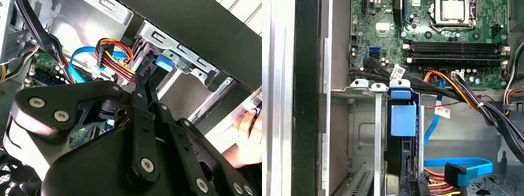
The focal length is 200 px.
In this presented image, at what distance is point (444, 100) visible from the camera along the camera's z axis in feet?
0.885

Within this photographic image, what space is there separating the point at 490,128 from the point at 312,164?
0.912 feet

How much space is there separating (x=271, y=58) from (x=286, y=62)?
0.040 ft

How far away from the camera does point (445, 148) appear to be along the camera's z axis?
320mm

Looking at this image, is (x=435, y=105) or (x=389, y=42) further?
(x=389, y=42)

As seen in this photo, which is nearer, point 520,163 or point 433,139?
point 520,163

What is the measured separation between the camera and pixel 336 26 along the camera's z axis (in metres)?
0.246

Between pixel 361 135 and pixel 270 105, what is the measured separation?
7.01 inches

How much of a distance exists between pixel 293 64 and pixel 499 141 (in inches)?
12.31

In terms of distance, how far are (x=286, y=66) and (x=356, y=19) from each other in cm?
18.7

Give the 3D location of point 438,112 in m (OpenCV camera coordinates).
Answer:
(0.060, 0.020, 0.264)

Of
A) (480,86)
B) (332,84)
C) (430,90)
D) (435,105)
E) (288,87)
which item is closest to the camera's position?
(288,87)

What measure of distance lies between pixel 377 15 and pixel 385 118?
0.201 meters

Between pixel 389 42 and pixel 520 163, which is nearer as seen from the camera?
pixel 520 163

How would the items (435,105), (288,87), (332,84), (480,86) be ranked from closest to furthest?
(288,87), (332,84), (435,105), (480,86)

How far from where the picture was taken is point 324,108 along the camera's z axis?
16.0 centimetres

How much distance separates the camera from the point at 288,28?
0.160 metres

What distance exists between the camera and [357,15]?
0.317 meters

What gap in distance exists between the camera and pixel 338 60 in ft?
0.846

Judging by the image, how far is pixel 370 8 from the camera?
31.8cm

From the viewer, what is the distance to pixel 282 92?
0.157 m

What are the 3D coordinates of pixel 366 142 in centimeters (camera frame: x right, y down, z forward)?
(-4.3, 7.1, 31.9)

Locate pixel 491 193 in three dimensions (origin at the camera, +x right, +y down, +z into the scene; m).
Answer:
(0.135, 0.131, 0.264)
